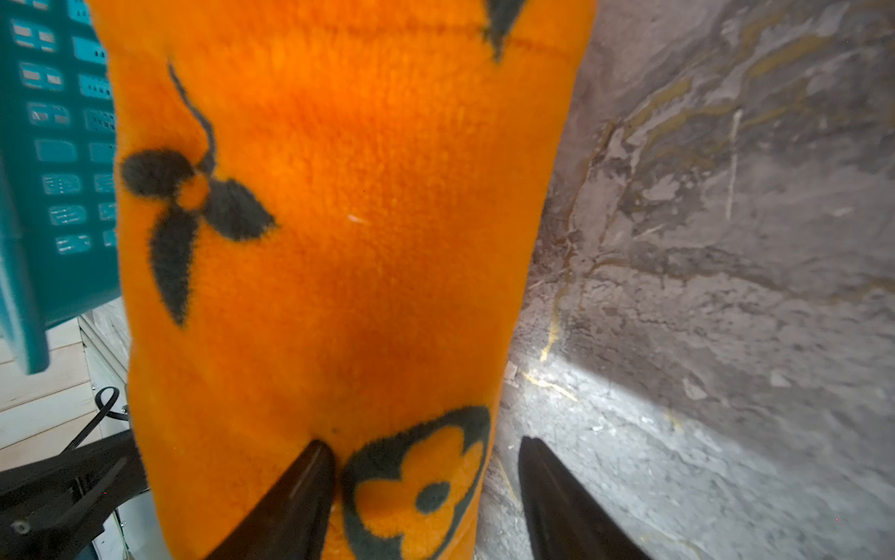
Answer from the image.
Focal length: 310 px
The arm's lateral step to align the jaws with the pillowcase at (339,242) is 2.2 centimetres to the left.
The forward distance from the fingertips along the gripper's axis to the pillowcase at (339,242) is 0.5 centimetres.
In end-effector coordinates, the vertical delta from the gripper's pointing axis to the pillowcase at (339,242) is 6.2 centimetres up.
